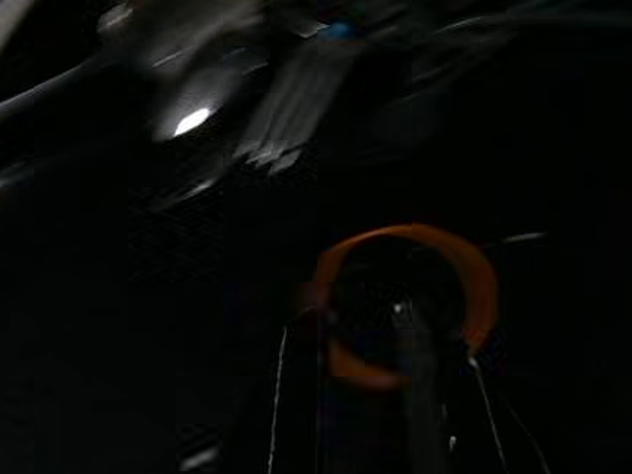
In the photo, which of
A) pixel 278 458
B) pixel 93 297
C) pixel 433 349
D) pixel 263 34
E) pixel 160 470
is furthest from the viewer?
pixel 263 34

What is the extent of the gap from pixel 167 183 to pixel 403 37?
112 mm

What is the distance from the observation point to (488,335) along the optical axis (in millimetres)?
146

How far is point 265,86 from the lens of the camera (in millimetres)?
243

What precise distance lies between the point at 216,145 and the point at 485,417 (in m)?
0.17

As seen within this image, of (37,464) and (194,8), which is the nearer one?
(37,464)

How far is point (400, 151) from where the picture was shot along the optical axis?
0.666ft

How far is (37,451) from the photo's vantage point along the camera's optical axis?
169 mm

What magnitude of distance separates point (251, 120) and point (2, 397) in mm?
130

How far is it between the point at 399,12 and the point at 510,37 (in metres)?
0.05

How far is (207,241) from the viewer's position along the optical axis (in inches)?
7.91

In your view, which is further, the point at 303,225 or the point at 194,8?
the point at 194,8

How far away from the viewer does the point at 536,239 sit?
0.16 meters

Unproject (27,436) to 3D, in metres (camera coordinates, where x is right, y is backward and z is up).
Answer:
(-0.085, -0.174, -0.059)

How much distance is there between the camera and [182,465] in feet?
0.50

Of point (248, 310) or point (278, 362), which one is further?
point (248, 310)

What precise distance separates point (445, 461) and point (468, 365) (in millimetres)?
18

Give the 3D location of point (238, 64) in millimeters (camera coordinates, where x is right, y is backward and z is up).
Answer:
(-33, -253, 72)

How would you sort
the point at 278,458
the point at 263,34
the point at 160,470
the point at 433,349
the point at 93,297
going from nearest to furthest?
1. the point at 278,458
2. the point at 433,349
3. the point at 160,470
4. the point at 93,297
5. the point at 263,34

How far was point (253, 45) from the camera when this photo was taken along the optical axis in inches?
10.16

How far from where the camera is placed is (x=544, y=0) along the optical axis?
0.807 feet

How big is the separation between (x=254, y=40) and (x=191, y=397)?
16.0 cm

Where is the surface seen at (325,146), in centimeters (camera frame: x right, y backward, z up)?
(0.3, -21.3, 3.2)
